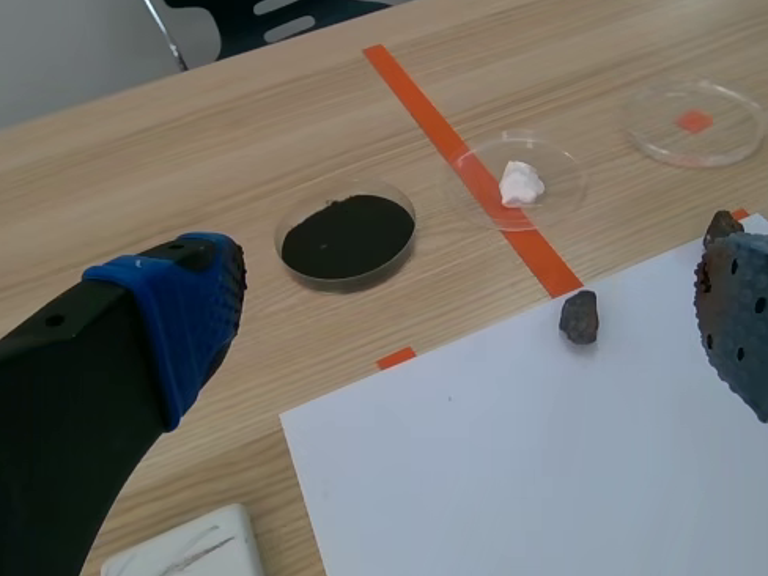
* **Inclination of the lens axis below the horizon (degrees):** 49
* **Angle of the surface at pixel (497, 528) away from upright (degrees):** 89
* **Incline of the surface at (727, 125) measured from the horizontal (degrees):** 1
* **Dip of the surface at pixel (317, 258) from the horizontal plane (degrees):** 3
